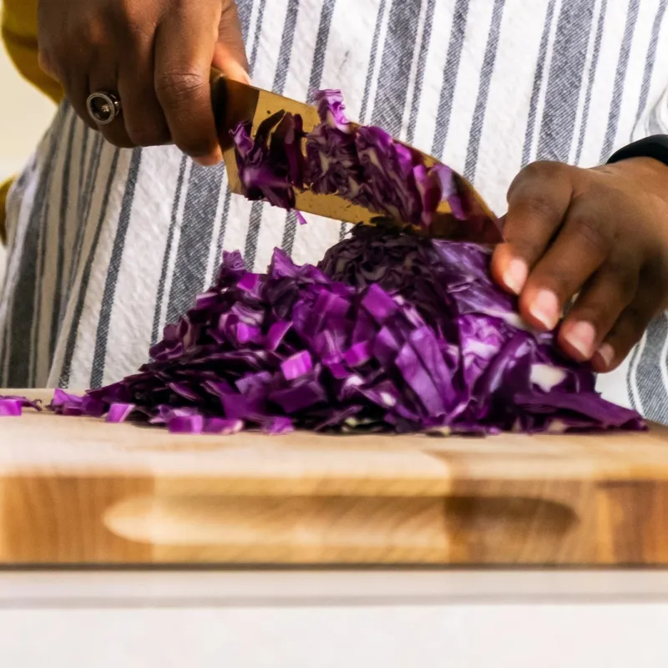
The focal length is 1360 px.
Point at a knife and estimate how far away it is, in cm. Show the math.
Pixel: (331, 204)
Endpoints: (214, 107), (497, 242)
Span in pixels = sqrt((497 - 214)^2 + (242 - 107)^2) = 314 px
Physical span: about 13.6 cm
Distance = focal length * physical span / span in pixels = 1360 * 13.6 / 314 = 58.9 cm
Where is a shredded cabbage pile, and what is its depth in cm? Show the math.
Pixel: (358, 352)
Endpoints: (58, 394), (584, 365)
Span in pixels = sqrt((584 - 58)^2 + (394 - 365)^2) = 527 px
Physical span: about 21.1 cm
Distance = focal length * physical span / span in pixels = 1360 * 21.1 / 527 = 54.5 cm
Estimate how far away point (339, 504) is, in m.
0.448
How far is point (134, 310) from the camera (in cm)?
76.5
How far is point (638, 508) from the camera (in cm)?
45.6
